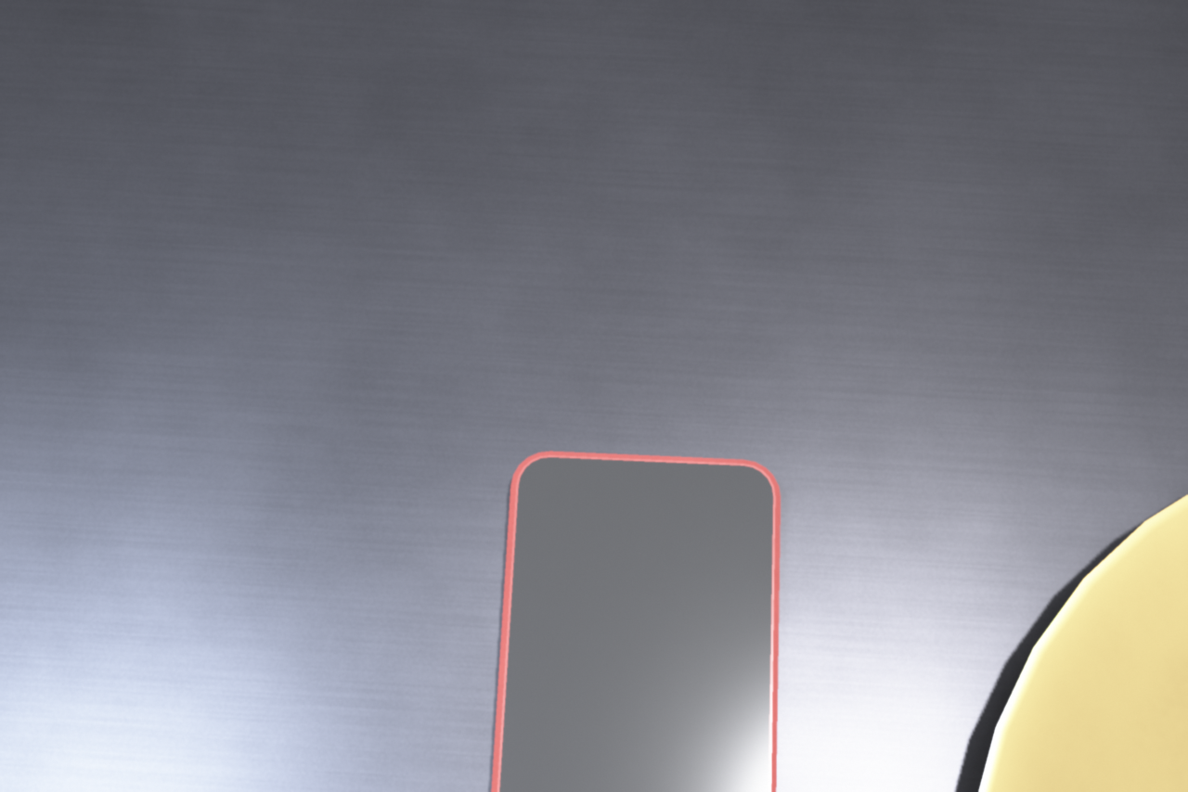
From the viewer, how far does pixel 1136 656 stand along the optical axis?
412 mm

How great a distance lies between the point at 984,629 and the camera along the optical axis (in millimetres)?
428

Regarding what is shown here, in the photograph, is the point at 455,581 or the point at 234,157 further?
the point at 234,157

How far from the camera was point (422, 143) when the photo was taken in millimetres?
470

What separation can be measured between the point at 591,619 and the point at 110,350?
148 millimetres

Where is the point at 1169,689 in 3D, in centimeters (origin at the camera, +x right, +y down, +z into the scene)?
(14.0, 7.2, 41.3)

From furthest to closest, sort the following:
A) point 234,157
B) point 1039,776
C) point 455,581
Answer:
point 234,157 > point 455,581 > point 1039,776

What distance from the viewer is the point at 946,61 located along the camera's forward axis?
0.476 meters

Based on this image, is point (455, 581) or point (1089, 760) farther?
point (455, 581)

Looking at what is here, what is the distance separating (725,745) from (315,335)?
153mm

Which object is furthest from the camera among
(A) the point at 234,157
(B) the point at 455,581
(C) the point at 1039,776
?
(A) the point at 234,157

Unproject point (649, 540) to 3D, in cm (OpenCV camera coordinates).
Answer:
(1.4, 3.6, 42.7)

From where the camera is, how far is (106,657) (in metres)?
0.428

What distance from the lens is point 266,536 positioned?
1.433ft

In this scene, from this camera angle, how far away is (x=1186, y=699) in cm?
41.4

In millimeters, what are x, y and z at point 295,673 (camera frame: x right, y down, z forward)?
(-75, 70, 426)

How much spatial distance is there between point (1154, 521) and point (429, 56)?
232 mm

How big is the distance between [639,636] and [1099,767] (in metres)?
0.114

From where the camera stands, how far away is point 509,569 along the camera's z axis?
1.398 ft

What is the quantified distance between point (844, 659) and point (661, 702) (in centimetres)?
4.9

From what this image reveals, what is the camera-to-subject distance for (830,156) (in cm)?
46.8

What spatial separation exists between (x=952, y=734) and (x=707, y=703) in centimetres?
6.2

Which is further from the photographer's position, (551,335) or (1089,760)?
(551,335)
